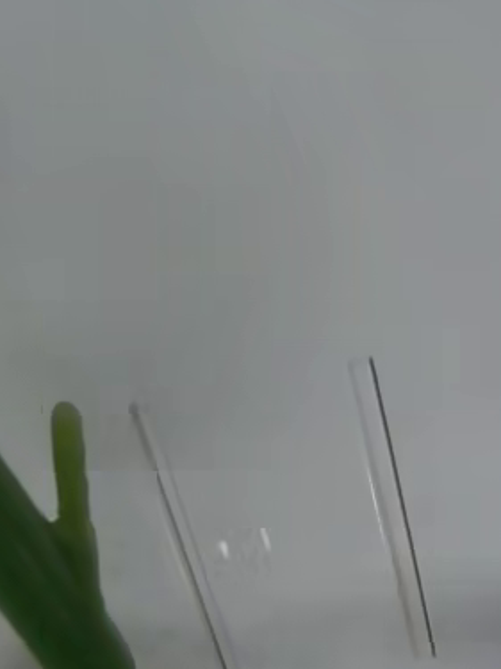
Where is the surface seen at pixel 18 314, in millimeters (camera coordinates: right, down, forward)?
(-52, -4, 158)

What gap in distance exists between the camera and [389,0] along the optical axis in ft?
0.40

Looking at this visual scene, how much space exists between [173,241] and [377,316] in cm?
4.3

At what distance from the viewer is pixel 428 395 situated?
14.5 cm

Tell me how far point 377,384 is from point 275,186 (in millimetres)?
45

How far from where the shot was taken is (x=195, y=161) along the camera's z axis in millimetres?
138

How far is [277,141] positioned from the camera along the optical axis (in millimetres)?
135

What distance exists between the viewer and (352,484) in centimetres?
15.5

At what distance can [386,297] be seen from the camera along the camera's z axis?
5.52 inches

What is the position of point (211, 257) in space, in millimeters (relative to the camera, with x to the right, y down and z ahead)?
(-8, -15, 144)

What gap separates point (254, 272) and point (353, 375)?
0.097 ft

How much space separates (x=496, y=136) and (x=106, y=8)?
7.3cm

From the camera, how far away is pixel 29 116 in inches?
5.63

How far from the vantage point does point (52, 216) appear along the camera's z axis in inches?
5.87

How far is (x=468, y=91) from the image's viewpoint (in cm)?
12.7

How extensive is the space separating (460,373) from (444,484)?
0.03 metres

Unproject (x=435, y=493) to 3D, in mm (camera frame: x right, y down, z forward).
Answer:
(41, 35, 152)

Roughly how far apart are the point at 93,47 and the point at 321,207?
5.1 centimetres
